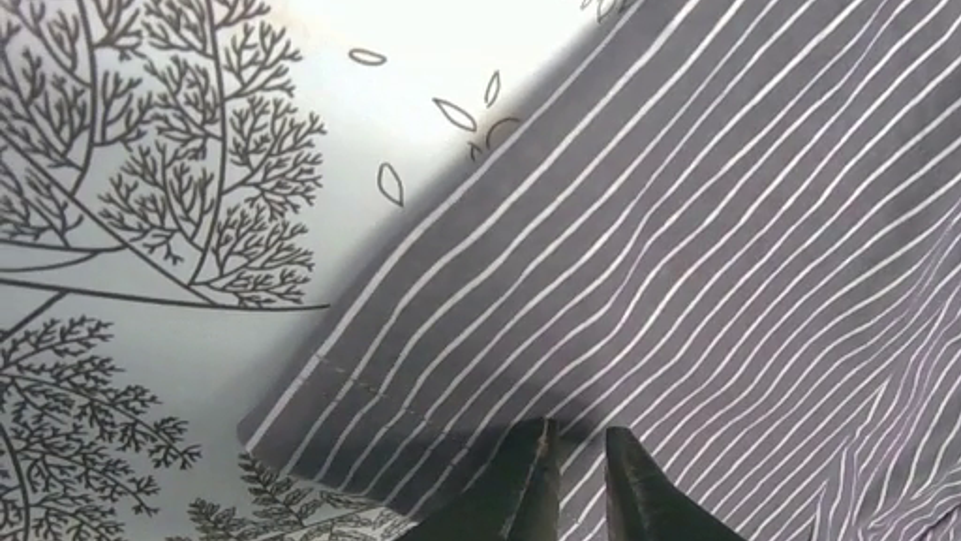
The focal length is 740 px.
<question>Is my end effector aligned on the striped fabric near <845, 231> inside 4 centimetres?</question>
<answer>no</answer>
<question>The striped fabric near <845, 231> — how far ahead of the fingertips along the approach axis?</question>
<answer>approximately 3.8 centimetres</answer>
